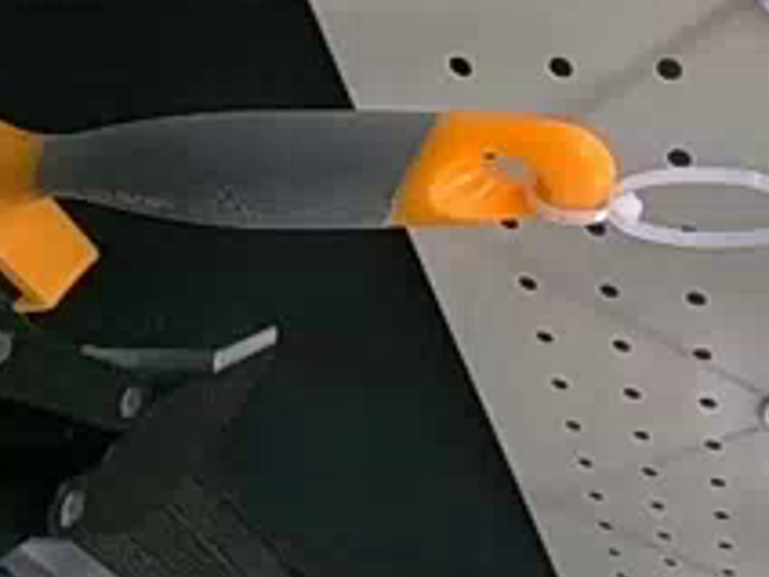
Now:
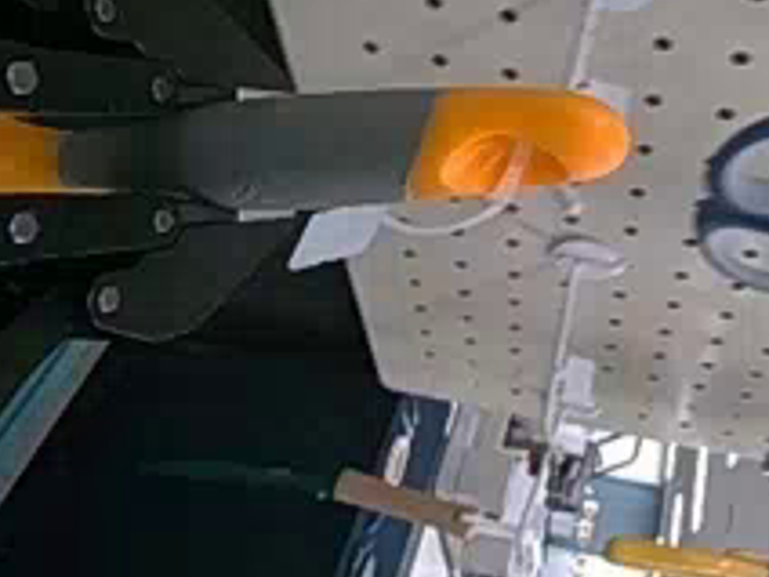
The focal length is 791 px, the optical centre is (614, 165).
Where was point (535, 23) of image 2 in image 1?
[738, 450]
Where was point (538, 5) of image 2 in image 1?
[740, 438]
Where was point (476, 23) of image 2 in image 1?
[683, 449]
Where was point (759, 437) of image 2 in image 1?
out of view
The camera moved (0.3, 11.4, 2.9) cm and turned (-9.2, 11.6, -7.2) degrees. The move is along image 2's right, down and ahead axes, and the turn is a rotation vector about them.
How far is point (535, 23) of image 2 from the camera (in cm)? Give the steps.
In image 1: (738, 450)
Lens distortion: small
Corrected for the turn = (738, 450) rotated by (9.2, -11.6, 7.2) degrees = (548, 314)
Shift in y = 314 - 23 = 291 px
Pixels from centre = 314 - 165 = 149 px
Depth = (focal length * move down - pixels from centre * move ahead) / shift = (791 * 11.4 - 149 * 2.9) / 291 = (9017.4 - 432.1) / 291 = 8585.3 / 291 = 29.5 cm
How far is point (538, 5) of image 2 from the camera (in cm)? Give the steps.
In image 1: (740, 438)
Lens distortion: small
Corrected for the turn = (740, 438) rotated by (9.2, -11.6, 7.2) degrees = (551, 304)
Shift in y = 304 - 5 = 299 px
Pixels from centre = 304 - 165 = 139 px
Depth = (focal length * move down - pixels from centre * move ahead) / shift = (791 * 11.4 - 139 * 2.9) / 299 = (9017.4 - 403.1) / 299 = 8614.3 / 299 = 28.8 cm
